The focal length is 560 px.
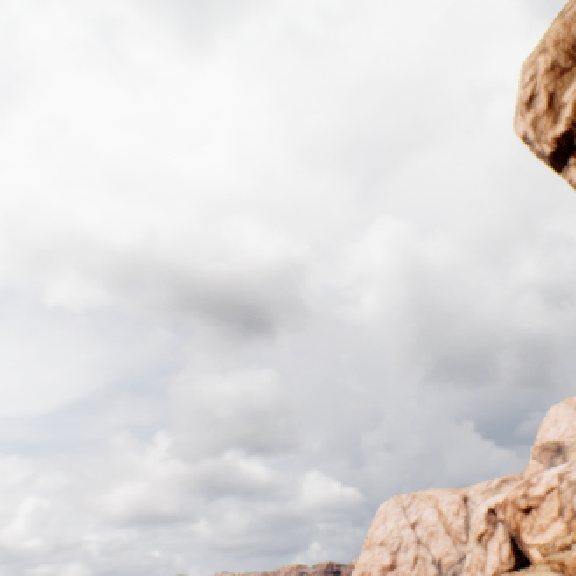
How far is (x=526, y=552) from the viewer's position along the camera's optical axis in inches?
2875

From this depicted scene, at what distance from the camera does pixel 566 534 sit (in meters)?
67.8

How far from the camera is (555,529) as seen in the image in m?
69.2

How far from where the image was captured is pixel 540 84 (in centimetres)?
1000

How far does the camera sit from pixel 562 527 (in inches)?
2702

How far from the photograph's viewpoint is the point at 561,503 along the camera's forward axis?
7102 centimetres

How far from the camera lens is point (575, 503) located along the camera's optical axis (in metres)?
69.0

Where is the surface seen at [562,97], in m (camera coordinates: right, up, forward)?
(4.81, 3.30, 9.33)

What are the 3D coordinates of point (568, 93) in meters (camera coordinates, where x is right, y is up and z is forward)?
(4.83, 3.30, 9.17)

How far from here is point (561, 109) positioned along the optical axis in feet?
30.5

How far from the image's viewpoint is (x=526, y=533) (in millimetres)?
73444

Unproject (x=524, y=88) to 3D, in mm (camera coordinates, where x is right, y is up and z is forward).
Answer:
(4789, 3979, 10848)
